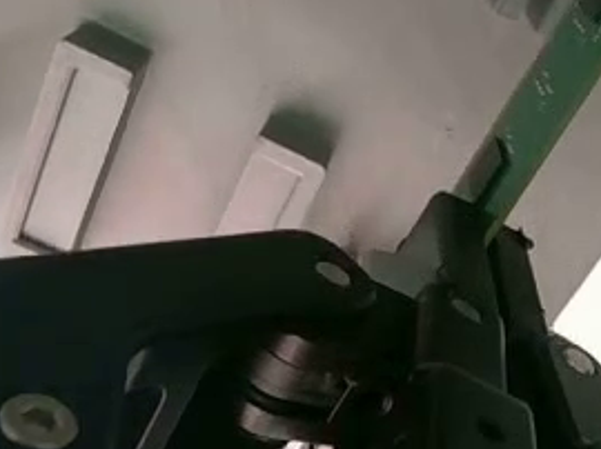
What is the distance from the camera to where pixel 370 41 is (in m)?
0.20

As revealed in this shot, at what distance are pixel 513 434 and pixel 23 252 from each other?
0.550ft

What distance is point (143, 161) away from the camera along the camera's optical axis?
0.22 m

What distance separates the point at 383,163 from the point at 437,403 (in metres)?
0.13

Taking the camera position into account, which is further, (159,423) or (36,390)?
(159,423)

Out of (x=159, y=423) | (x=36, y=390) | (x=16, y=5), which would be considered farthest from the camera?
(x=16, y=5)

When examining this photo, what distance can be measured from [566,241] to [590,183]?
1.7cm

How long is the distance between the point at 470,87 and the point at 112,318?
0.13 m

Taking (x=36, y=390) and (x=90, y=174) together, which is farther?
(x=90, y=174)

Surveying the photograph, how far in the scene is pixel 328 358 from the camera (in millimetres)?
112

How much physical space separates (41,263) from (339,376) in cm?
4.0

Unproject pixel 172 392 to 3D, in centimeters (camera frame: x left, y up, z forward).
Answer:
(1.4, -1.9, 10.1)

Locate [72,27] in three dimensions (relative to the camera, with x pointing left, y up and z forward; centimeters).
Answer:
(5.1, 4.4, 21.1)

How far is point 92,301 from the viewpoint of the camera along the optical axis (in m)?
0.09

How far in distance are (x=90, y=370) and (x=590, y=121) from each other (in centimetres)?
15.2

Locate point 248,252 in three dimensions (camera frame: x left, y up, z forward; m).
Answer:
(0.006, -0.004, 0.113)

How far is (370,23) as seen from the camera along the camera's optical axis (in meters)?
0.20

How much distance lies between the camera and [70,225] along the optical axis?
22.4cm

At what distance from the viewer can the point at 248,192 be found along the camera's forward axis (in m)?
0.21

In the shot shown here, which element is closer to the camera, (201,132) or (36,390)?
(36,390)

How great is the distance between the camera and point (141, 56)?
209mm

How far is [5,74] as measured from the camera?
0.717 feet

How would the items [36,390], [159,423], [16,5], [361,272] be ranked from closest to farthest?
[36,390] < [159,423] < [361,272] < [16,5]
